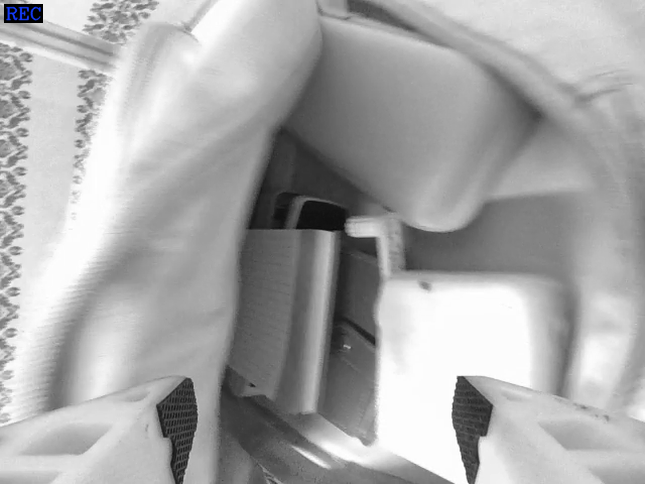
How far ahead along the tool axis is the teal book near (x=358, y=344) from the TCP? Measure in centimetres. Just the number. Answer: 10.3
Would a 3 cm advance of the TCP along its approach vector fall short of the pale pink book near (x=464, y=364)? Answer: yes
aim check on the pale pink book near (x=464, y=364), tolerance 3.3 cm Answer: no
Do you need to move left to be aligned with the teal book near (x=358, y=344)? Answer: no
